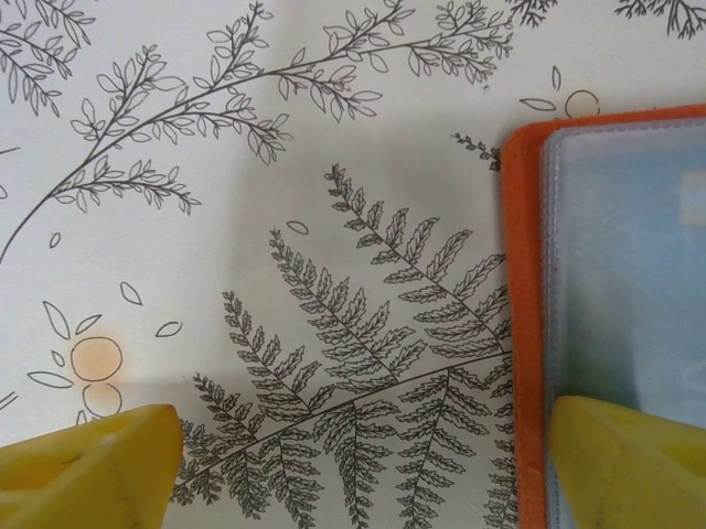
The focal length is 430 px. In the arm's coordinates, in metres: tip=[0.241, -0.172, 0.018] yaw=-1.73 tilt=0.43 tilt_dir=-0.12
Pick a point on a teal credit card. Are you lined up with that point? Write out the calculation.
Teal credit card: pixel (623, 208)
Spot straight below the gripper: (365, 412)
Offset right in the image ≈ 0.054 m
Offset up in the image ≈ 0.045 m
Image right, in the arm's axes = (cos(yaw), sin(yaw)) = (cos(-1.73), sin(-1.73)) = (-0.159, -0.987)
Image up, in the arm's axes = (-sin(yaw), cos(yaw)) = (0.987, -0.159)
Move = offset right * image right + offset up * image up = 0.054 * (-0.159, -0.987) + 0.045 * (0.987, -0.159) = (0.036, -0.060) m
Target = tip + move = (0.241, -0.172) + (0.036, -0.060) = (0.277, -0.232) m
Length of the move = sqrt(0.036^2 + (-0.060)^2) = 0.070 m
Lined up (within 0.02 m)? 0.070 >= 0.02, so no
